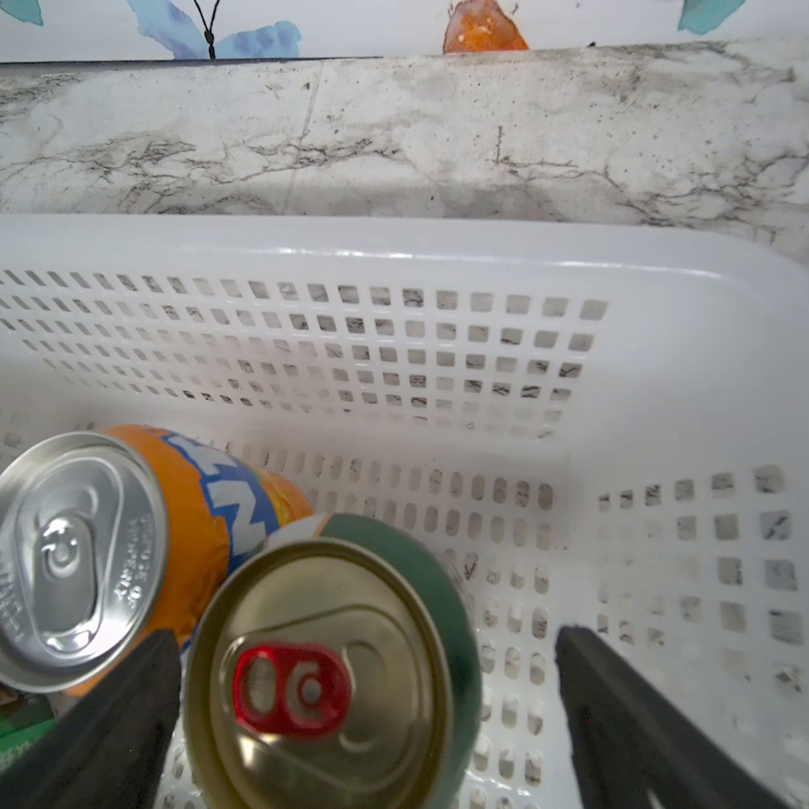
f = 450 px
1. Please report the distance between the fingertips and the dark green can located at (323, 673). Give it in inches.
0.5 inches
